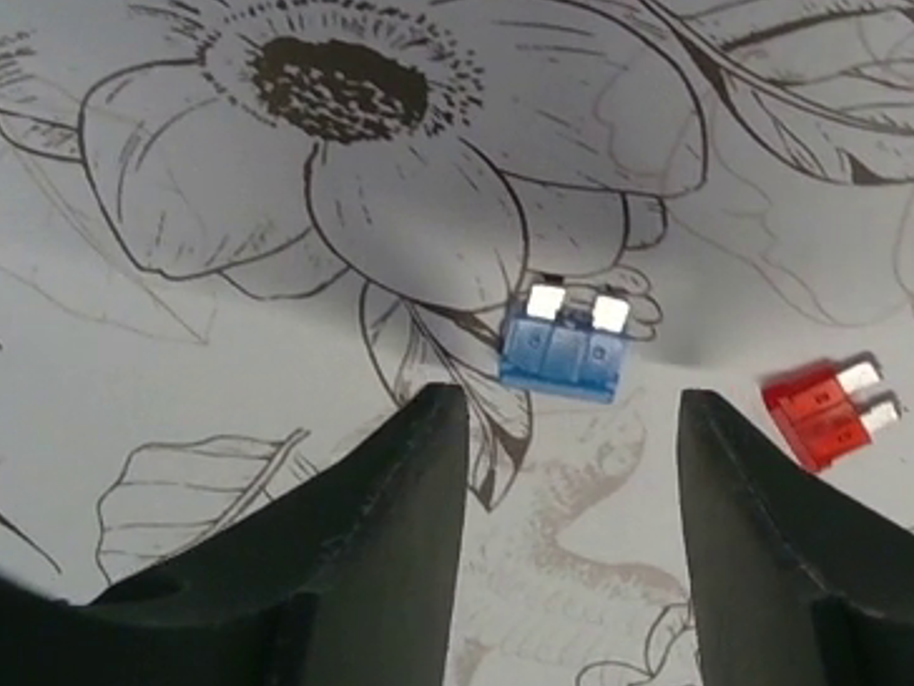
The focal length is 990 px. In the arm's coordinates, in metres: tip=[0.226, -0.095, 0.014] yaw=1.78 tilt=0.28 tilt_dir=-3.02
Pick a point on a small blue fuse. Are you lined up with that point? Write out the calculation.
Small blue fuse: at (561, 348)
Going straight down, the gripper lands at: (540, 369)
Gap right in the image ≈ 0.003 m
Gap up in the image ≈ 0.003 m
Image right, in the arm's axes = (cos(yaw), sin(yaw)) = (cos(1.78), sin(1.78)) = (-0.208, 0.978)
Image up, in the arm's axes = (-sin(yaw), cos(yaw)) = (-0.978, -0.208)
Move = gap right × image right + gap up × image up = 0.003 × (-0.208, 0.978) + 0.003 × (-0.978, -0.208) = (-0.004, 0.002) m
New position = tip + move = (0.226, -0.095) + (-0.004, 0.002) = (0.222, -0.093) m
Length of the move = √((-0.004)² + 0.002²) = 0.004 m
Lined up (within 0.02 m)? 0.004 < 0.02, so yes
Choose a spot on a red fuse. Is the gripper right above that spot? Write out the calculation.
Red fuse: at (827, 408)
Going straight down, the gripper lands at: (540, 369)
Gap right in the image ≈ 0.047 m
Gap up in the image ≈ -0.009 m
Image right, in the arm's axes = (cos(yaw), sin(yaw)) = (cos(1.78), sin(1.78)) = (-0.208, 0.978)
Image up, in the arm's axes = (-sin(yaw), cos(yaw)) = (-0.978, -0.208)
Move = gap right × image right + gap up × image up = 0.047 × (-0.208, 0.978) + (-0.009) × (-0.978, -0.208) = (-0.001, 0.048) m
New position = tip + move = (0.226, -0.095) + (-0.001, 0.048) = (0.225, -0.047) m
Length of the move = √((-0.001)² + 0.048²) = 0.048 m
Lined up (within 0.02 m)? 0.048 ≥ 0.02, so no
